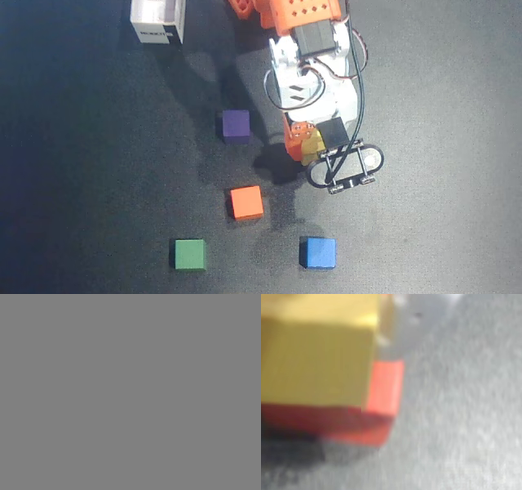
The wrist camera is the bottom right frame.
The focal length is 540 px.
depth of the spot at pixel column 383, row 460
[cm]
9.2
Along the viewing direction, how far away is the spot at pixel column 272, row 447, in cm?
9.1
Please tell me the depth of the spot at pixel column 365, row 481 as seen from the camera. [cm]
9.1
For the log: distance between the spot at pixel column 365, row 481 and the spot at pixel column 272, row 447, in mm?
17
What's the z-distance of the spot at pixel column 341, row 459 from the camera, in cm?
9.2
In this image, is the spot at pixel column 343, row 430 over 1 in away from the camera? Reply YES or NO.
YES
